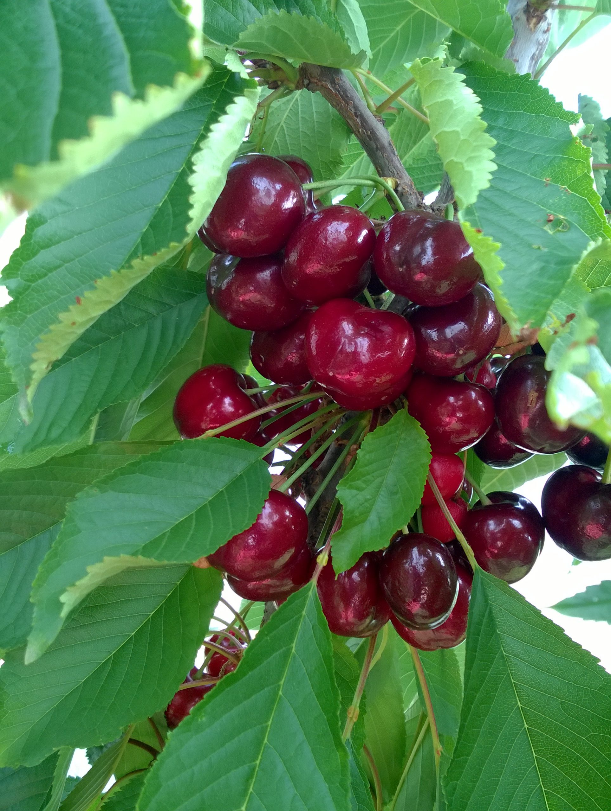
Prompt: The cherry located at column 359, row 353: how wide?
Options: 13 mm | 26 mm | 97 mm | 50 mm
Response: 26 mm

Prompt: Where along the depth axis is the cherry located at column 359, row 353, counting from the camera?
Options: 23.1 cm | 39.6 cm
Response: 23.1 cm

